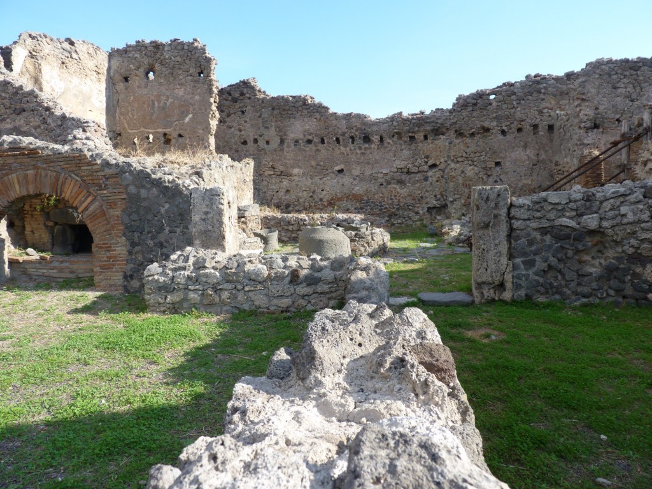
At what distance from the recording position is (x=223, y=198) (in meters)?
7.56

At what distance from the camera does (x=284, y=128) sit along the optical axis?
18531 millimetres

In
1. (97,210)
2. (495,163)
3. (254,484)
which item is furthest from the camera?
(495,163)

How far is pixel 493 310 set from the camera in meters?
6.07

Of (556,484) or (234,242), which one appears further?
(234,242)

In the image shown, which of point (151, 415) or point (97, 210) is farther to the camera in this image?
point (97, 210)

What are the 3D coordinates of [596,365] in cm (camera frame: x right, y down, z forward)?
(270, 121, 424)

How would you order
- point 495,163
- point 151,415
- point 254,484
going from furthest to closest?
point 495,163 > point 151,415 > point 254,484

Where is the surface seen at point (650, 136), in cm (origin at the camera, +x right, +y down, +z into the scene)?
(618, -205, 808)

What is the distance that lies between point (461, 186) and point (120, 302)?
562 inches

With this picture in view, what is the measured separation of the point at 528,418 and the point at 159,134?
1577 centimetres

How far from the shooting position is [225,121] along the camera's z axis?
60.9 ft

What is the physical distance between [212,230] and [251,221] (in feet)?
21.4

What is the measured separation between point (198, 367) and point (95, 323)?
239cm

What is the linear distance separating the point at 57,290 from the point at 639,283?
9.40 meters

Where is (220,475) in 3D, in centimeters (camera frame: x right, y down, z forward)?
(-38, 83, 152)

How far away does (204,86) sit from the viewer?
15703 mm

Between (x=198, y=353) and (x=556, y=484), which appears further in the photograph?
(x=198, y=353)

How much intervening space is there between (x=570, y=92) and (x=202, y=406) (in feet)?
56.0

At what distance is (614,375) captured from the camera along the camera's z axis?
4.00m

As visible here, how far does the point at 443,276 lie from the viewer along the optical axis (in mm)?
8383

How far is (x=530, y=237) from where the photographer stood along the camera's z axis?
631cm

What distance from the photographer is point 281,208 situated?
61.7 feet
